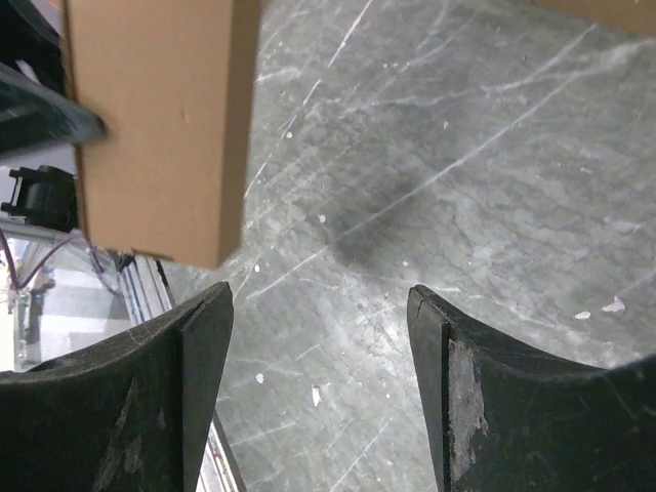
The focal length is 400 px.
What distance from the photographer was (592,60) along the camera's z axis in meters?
0.243

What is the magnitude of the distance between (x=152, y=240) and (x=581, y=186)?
26.7cm

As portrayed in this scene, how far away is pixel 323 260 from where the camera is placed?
35.4cm

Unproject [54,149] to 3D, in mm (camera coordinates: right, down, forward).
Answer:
(-165, -55, 234)

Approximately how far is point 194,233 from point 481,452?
221mm

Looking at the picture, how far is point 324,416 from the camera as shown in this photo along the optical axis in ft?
1.046

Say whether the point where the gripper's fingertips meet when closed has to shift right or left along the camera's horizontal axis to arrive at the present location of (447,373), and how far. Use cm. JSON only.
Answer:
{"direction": "right", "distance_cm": 3.0}

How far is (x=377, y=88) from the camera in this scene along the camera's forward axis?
35.3 centimetres

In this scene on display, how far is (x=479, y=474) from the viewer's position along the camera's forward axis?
78 millimetres

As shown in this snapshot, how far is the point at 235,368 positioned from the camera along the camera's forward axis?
0.402 meters

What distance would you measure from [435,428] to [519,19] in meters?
0.286

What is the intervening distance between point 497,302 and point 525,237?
0.044 meters

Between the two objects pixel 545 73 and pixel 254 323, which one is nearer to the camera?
pixel 545 73

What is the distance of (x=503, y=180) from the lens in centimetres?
26.4

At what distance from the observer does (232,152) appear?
0.244m

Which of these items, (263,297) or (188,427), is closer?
(188,427)

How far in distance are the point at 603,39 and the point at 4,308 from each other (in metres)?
1.394

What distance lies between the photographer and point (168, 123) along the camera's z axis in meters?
0.235

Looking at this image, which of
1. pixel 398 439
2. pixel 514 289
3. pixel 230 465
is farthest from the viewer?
pixel 230 465

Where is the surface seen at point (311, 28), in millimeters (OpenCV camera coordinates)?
(-27, -233, 434)

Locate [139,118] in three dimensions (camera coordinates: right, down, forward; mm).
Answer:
(-115, -73, 235)

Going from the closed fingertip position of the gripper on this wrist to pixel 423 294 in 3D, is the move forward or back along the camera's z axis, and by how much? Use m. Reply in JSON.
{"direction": "back", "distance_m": 0.022}

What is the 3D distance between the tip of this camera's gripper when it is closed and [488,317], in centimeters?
14.6

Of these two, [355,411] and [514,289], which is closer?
[514,289]

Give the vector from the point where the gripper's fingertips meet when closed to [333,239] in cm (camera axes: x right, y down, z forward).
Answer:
(0.1, -2.0, 20.1)

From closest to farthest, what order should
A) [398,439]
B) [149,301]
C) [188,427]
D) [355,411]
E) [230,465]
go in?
[188,427]
[398,439]
[355,411]
[230,465]
[149,301]
